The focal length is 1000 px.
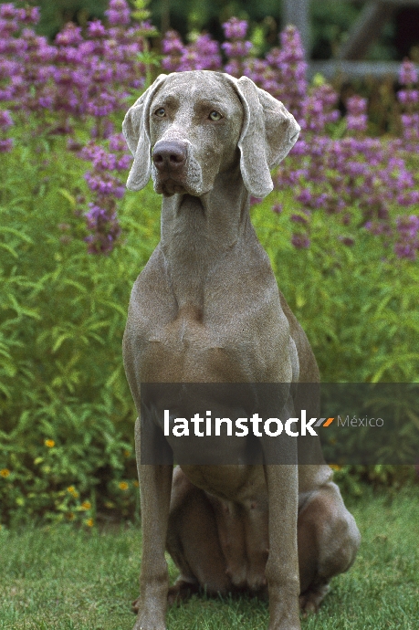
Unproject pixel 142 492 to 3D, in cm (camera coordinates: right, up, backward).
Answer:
(-21, -57, -322)

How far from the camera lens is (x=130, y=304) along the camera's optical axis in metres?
3.15

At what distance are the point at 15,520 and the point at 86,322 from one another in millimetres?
950

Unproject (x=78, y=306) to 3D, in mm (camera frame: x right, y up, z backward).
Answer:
(-596, 39, -4515)

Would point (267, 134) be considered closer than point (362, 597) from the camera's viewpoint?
Yes

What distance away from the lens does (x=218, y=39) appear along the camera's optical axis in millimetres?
14726

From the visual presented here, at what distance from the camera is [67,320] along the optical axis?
4562 millimetres

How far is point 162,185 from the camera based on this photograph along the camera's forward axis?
2.89m

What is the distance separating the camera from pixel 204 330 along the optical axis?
3.01 meters

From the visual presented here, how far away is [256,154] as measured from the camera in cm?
303

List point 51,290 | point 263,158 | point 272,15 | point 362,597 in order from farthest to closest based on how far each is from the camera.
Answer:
point 272,15 → point 51,290 → point 362,597 → point 263,158

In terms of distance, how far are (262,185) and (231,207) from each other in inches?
5.6

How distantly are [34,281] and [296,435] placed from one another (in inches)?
70.6

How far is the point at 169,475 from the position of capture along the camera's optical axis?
3.27m

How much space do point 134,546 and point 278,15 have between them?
441 inches

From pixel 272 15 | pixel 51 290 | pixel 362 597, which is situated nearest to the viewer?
pixel 362 597

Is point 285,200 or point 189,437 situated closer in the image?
point 189,437

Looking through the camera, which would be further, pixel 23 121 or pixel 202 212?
pixel 23 121

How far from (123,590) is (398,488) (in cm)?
199

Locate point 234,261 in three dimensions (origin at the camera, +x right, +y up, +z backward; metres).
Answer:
(0.08, 0.17, -3.10)

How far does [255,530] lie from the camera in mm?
3396

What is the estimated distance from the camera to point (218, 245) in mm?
3086

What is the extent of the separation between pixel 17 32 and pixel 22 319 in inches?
74.5
